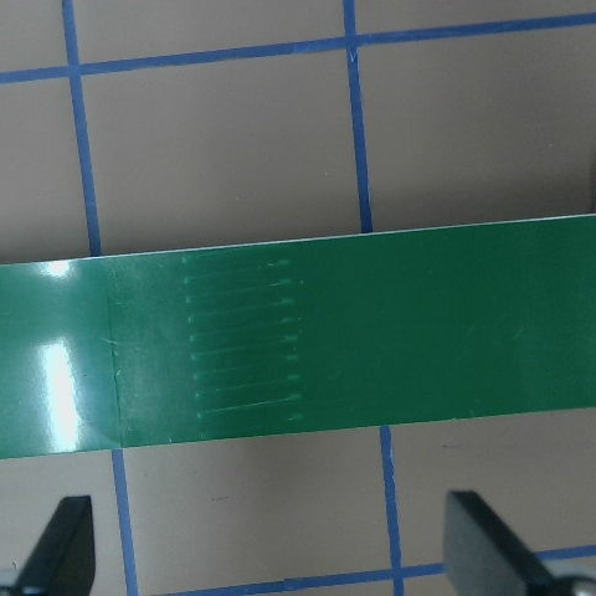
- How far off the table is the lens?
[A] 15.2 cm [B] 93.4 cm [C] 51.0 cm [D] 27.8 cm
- C
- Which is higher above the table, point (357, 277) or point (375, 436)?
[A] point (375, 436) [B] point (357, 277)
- B
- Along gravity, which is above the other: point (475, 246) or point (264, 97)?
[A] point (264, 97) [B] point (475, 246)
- B
